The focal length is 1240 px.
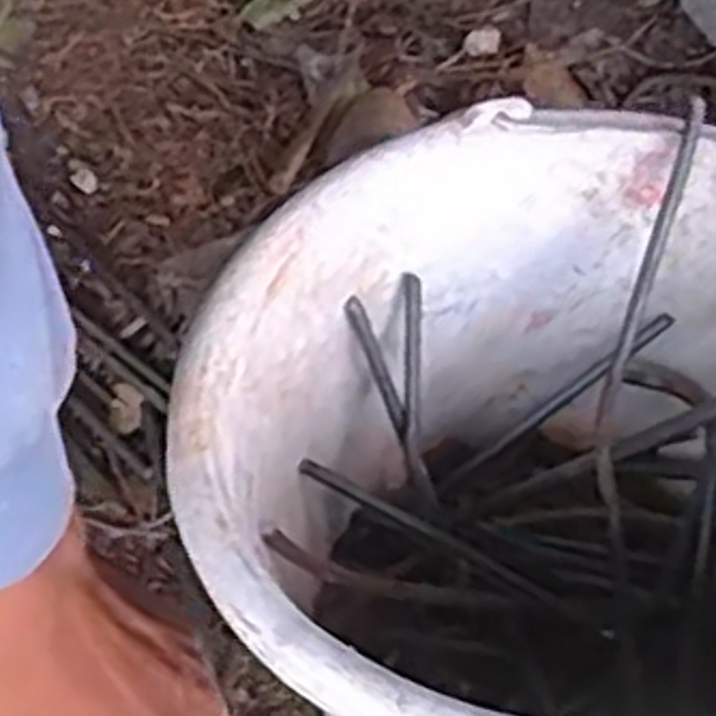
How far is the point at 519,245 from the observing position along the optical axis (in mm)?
509

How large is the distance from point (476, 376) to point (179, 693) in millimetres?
218

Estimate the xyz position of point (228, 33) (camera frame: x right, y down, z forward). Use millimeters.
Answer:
(-79, -199, 757)

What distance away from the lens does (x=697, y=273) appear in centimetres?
51.0

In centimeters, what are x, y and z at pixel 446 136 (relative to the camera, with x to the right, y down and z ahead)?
(3.4, -8.4, 46.9)

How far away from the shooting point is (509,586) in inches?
20.12

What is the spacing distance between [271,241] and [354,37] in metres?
0.346

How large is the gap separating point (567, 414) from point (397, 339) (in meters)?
0.112

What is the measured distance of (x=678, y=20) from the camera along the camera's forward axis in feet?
2.499

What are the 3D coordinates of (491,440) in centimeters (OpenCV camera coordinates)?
(6.3, 3.9, 58.5)

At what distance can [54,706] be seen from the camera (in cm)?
36.4

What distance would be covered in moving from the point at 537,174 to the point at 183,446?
0.189 meters

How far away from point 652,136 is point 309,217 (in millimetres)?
140

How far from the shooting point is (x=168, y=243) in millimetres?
673

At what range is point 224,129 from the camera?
28.18 inches

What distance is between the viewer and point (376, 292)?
0.490m

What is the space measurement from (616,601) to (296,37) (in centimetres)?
40.4

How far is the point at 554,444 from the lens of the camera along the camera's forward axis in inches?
23.45
